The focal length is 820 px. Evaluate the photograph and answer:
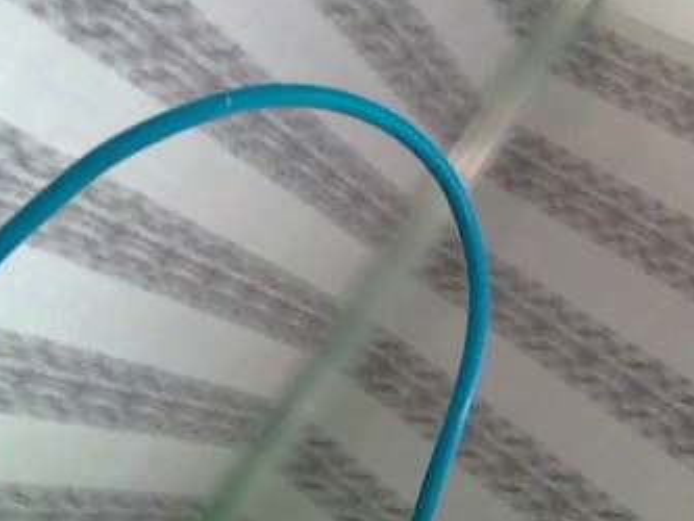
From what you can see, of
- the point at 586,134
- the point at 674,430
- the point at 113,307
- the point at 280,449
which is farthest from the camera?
the point at 280,449

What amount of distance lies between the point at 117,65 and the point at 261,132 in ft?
0.50

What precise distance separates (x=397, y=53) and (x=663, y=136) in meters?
0.28

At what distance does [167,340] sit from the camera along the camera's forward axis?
2.441 ft

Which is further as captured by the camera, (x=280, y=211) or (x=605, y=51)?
(x=605, y=51)

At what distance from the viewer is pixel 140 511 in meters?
0.84

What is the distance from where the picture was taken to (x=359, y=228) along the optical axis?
86.6 cm

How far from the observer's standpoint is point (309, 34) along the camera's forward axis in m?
0.68

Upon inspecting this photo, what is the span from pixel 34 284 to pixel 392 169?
1.260 feet

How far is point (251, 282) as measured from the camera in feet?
2.58

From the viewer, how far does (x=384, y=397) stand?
0.89 m

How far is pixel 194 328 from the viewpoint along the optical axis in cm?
76.2

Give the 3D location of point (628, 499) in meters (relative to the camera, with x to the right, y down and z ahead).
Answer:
(0.267, 0.226, 0.744)

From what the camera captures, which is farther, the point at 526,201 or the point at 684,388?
the point at 526,201

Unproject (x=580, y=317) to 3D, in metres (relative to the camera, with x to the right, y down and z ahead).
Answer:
(0.236, 0.058, 0.812)

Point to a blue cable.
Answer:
(476,278)

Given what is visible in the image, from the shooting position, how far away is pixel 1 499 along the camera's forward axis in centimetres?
69.3

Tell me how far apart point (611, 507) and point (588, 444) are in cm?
6.3
